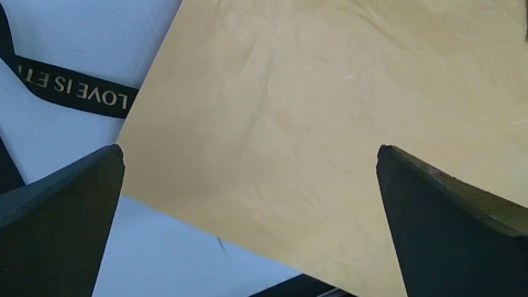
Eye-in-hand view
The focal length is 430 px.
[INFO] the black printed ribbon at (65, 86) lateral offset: left 122 mm
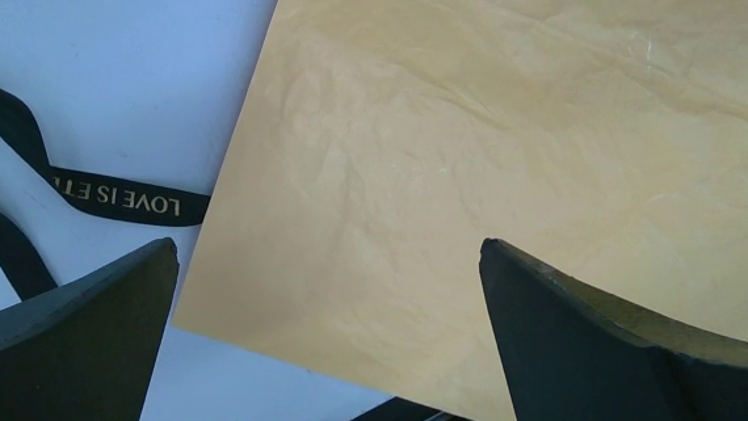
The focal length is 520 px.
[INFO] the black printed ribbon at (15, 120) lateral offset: left 174 mm
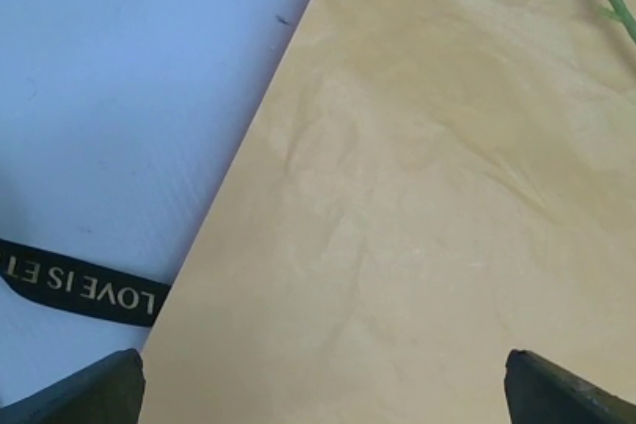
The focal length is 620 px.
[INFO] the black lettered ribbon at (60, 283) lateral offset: left 119 mm
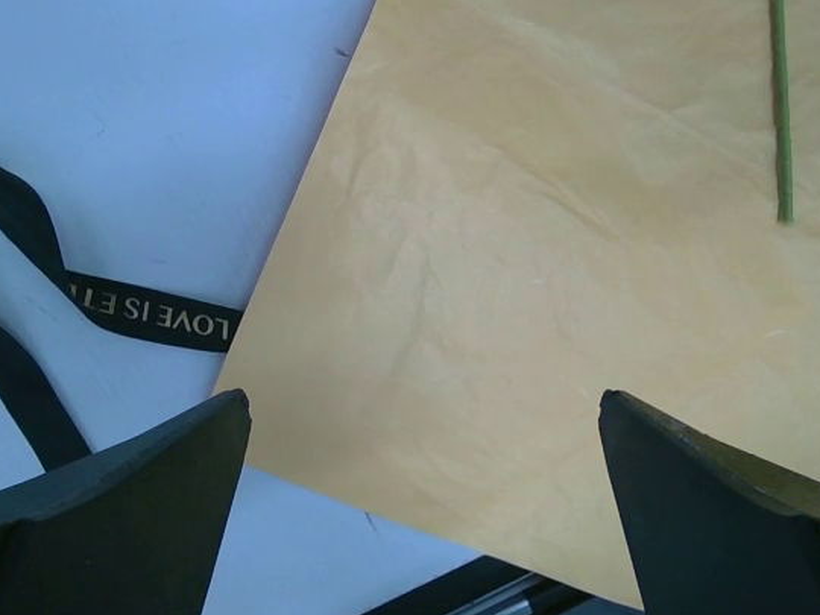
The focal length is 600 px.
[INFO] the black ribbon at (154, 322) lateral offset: left 128 mm
